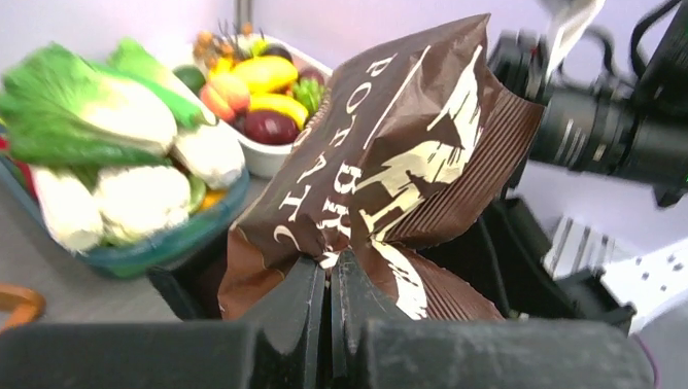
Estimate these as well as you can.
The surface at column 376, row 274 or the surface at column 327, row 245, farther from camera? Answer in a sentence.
It's the surface at column 376, row 274.

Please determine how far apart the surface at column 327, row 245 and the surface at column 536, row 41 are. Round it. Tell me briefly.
~9 inches

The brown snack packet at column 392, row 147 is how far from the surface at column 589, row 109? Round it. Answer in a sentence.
They're about 8 inches apart.

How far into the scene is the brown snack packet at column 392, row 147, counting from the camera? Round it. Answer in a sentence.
That's 5 inches.

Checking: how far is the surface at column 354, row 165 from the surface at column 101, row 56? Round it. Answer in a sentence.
My estimate is 30 inches.

